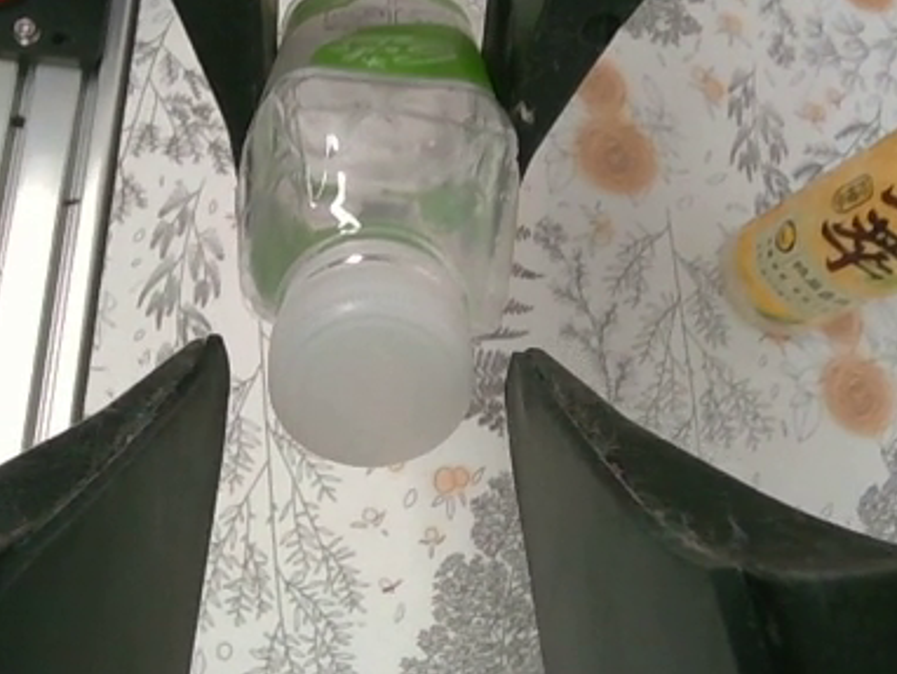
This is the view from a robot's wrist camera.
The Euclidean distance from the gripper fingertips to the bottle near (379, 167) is 3.8cm.
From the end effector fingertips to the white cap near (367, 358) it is 1.0cm.
